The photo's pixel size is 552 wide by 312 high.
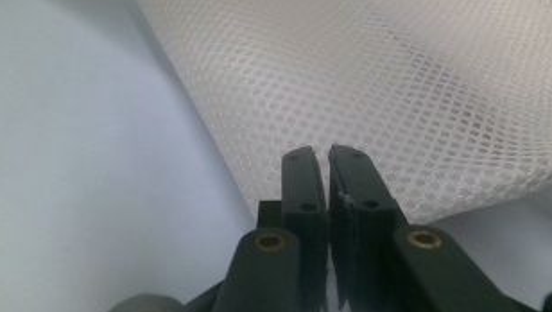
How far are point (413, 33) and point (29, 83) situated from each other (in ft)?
0.601

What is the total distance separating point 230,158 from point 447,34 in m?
0.129

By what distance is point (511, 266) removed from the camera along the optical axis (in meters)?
0.140

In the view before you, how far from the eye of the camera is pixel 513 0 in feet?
0.660

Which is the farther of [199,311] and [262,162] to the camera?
[262,162]

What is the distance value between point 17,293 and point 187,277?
0.058 m

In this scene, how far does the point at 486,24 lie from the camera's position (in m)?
0.193

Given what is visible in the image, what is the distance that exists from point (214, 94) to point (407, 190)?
0.081 m

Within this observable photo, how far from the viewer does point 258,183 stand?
127 millimetres

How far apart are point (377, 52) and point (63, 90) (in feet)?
0.473

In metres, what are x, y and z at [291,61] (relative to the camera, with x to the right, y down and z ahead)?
(0.007, -0.040, 0.165)

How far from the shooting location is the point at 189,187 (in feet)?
0.508

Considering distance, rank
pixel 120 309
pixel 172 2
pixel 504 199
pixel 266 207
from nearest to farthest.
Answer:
pixel 120 309 → pixel 266 207 → pixel 504 199 → pixel 172 2

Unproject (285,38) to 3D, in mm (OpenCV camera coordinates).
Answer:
(5, -53, 174)

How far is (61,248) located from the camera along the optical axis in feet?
0.469

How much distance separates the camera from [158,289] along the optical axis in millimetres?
135

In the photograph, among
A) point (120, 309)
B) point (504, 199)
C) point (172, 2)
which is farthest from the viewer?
point (172, 2)

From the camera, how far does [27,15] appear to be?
0.203m

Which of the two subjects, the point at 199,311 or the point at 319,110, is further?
the point at 319,110

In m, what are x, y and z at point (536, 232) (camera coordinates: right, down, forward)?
(0.100, 0.029, 0.146)

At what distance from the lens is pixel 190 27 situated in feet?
0.563

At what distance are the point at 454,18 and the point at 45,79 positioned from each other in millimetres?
202

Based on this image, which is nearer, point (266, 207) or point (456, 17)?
point (266, 207)
